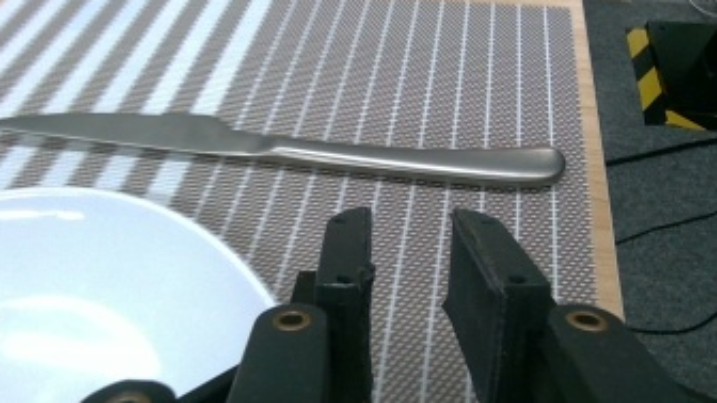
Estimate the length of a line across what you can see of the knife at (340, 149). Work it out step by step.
Real size ≈ 22.8 cm
Endpoints: (6, 118), (562, 171)
Size in pixels = sqrt((562 - 6)^2 + (171 - 118)^2) = 559 px
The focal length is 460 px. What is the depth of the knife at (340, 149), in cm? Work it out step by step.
Depth = focal length * real size / size in pixels = 460 * 22.8 / 559 = 18.8 cm
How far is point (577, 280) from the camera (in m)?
0.15
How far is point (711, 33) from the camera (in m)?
1.07
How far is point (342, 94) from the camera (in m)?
0.20
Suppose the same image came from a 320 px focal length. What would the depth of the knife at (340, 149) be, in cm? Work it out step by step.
Depth = focal length * real size / size in pixels = 320 * 22.8 / 559 = 13.1 cm
